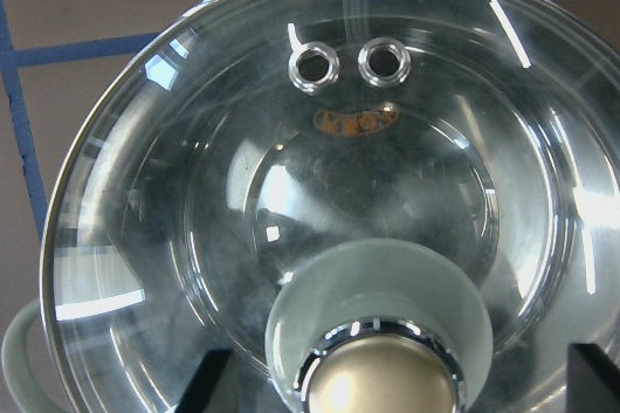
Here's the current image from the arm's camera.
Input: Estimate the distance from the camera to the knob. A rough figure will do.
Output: about 5 in
